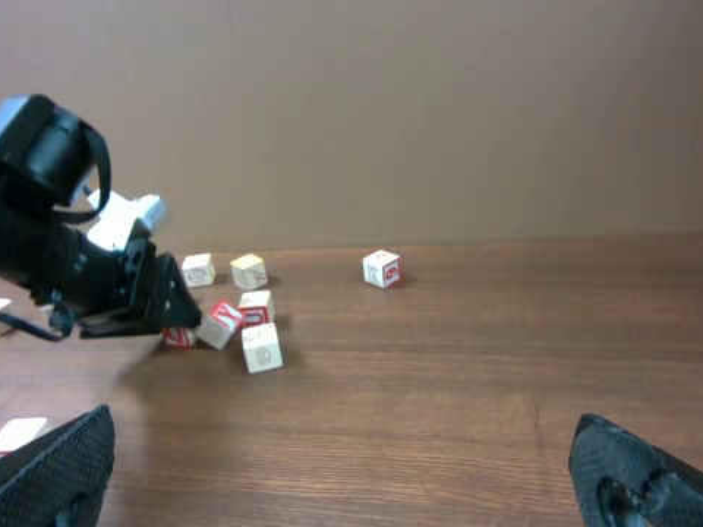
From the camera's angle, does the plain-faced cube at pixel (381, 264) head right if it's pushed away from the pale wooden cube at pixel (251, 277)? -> yes
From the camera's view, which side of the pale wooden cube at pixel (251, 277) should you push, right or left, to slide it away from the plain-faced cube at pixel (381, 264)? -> right
